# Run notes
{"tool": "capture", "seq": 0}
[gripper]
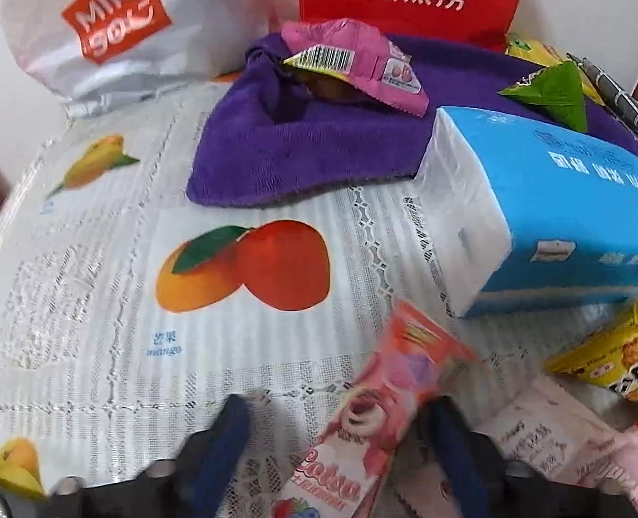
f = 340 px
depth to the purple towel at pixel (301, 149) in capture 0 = 16 cm
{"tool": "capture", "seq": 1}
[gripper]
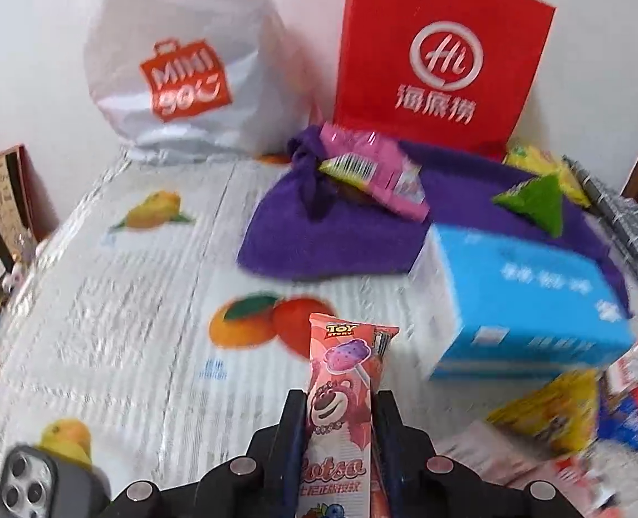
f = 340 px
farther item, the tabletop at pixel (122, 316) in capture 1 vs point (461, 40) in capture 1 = point (461, 40) in capture 1
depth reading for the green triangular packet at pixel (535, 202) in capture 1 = 33 cm
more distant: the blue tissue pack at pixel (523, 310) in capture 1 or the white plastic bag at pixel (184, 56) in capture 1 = the white plastic bag
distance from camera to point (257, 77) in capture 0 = 19 cm
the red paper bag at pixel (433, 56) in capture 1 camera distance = 32 cm
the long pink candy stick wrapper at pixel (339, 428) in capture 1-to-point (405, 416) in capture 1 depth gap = 8 cm
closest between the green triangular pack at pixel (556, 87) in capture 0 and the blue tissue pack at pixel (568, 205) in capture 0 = the blue tissue pack
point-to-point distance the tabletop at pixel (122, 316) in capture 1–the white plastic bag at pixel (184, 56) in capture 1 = 26 cm
